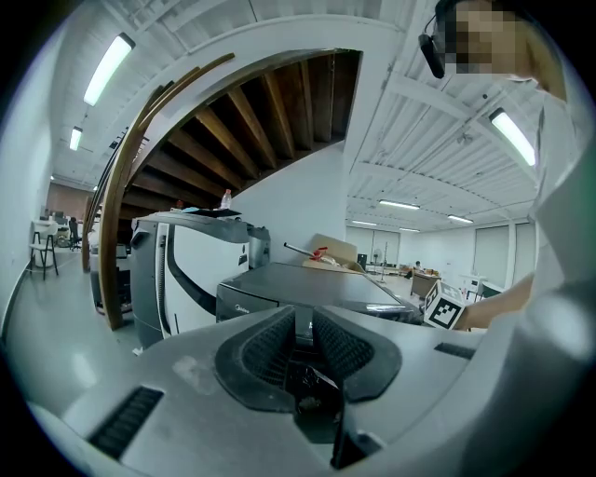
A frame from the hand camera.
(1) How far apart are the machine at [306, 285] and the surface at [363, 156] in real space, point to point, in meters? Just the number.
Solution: 2.46
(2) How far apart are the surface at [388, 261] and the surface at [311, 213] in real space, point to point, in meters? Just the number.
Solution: 4.44
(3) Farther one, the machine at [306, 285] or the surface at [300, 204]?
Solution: surface at [300, 204]
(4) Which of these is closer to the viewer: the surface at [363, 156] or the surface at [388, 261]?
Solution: surface at [363, 156]
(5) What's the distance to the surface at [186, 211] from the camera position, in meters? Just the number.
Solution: 0.69
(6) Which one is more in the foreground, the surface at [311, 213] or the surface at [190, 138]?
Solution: surface at [190, 138]
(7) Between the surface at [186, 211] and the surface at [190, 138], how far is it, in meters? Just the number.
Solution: 0.69
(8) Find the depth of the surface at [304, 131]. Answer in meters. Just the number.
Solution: 1.33
